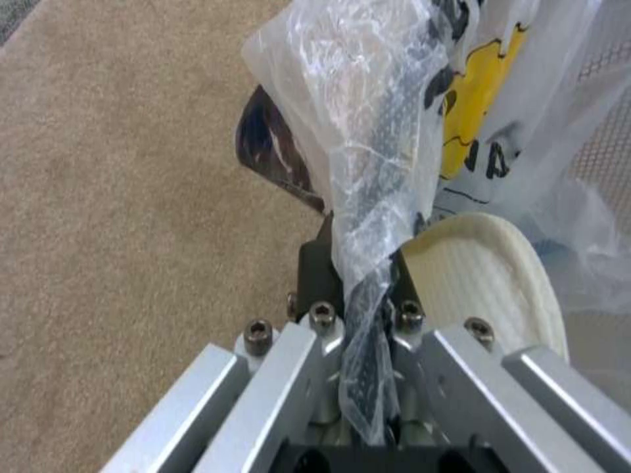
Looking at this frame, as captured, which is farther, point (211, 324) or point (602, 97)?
point (211, 324)

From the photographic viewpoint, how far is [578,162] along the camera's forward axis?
6.79 inches

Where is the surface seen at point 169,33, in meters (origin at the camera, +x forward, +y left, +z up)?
(0.424, 0.193, 0.205)

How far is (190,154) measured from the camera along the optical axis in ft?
1.276

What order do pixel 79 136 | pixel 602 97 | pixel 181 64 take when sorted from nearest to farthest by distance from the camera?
pixel 602 97 → pixel 79 136 → pixel 181 64

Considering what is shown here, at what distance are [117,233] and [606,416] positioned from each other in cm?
39.7

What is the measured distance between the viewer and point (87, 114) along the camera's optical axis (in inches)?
14.72

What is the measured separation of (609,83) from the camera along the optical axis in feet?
0.468

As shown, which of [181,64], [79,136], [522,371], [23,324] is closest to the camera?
[522,371]

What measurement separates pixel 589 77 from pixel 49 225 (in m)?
0.451

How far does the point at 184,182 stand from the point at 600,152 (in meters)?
0.371

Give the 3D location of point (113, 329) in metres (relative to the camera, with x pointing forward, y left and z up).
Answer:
(0.326, 0.206, -0.071)

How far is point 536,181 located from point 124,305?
367mm

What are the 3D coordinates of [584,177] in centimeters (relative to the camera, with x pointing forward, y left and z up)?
(17.5, -14.9, 2.5)

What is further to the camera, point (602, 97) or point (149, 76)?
point (149, 76)

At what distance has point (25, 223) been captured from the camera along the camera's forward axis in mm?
333

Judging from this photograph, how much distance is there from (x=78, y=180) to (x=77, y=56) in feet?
0.417

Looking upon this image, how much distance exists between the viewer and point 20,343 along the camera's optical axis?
306 millimetres

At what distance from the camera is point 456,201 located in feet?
0.644

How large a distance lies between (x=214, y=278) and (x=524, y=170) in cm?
29.9

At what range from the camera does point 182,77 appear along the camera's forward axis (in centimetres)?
41.2

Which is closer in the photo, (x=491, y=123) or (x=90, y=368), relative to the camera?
(x=491, y=123)

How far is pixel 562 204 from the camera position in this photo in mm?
187
